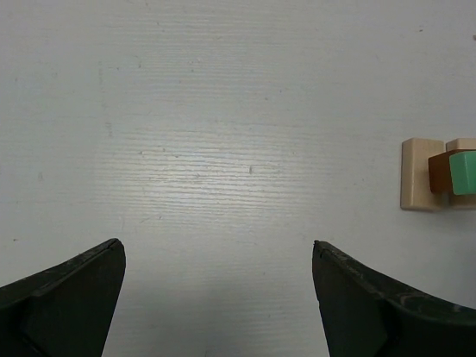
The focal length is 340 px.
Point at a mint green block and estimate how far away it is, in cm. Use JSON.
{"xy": [466, 164], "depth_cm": 23.9}
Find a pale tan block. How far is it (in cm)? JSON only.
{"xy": [416, 196], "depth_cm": 28.1}
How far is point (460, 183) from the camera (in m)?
0.245
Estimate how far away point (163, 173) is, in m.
0.274
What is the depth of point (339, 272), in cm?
11.2
